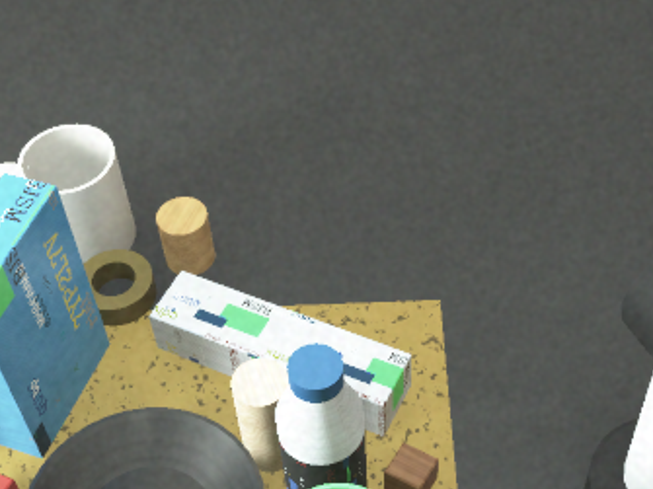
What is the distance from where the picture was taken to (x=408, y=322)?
2.653 ft

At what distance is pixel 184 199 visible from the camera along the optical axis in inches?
32.77

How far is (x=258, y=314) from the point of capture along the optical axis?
771mm

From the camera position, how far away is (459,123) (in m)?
0.937

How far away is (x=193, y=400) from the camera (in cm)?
77.4

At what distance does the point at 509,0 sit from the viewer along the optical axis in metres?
1.036

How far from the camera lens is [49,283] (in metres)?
0.703
